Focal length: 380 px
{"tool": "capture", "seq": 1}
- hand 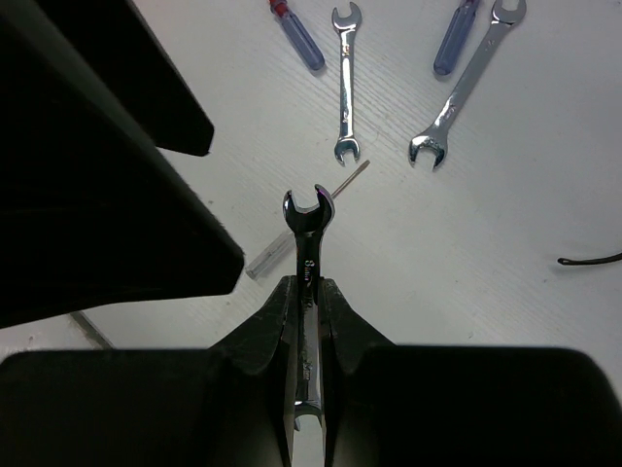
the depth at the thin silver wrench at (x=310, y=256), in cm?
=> roughly 13.7 cm
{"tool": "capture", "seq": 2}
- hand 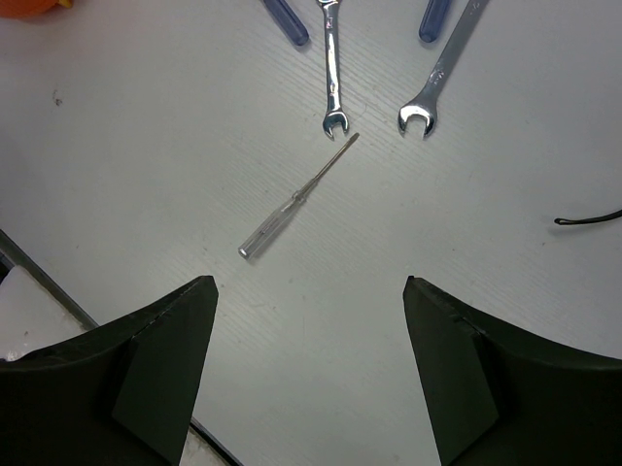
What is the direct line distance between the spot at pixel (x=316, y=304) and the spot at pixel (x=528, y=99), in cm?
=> roughly 22.3 cm
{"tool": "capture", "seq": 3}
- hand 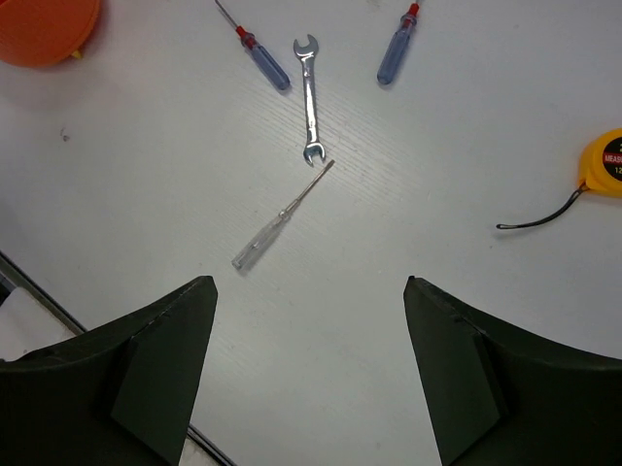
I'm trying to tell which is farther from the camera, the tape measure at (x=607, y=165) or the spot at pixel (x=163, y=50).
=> the spot at pixel (x=163, y=50)
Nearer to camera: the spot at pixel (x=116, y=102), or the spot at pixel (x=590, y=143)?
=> the spot at pixel (x=590, y=143)
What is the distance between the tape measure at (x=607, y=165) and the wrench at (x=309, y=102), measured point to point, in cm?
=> roughly 26.1 cm
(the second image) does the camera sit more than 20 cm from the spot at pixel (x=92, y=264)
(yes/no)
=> yes
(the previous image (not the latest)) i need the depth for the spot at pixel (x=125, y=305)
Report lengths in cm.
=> roughly 34.3 cm
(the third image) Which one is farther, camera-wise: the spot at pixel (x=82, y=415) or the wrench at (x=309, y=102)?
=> the wrench at (x=309, y=102)
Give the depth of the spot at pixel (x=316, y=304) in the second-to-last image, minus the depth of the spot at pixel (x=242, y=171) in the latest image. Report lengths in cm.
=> -6.7 cm
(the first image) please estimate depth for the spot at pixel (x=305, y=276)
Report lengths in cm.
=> roughly 13.8 cm
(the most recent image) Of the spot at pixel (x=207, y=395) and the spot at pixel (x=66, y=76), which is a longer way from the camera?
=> the spot at pixel (x=66, y=76)
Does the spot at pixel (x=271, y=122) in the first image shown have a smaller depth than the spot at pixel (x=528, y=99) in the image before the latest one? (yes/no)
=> no
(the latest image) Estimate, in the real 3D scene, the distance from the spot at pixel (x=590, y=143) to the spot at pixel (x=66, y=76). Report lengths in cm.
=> roughly 52.9 cm
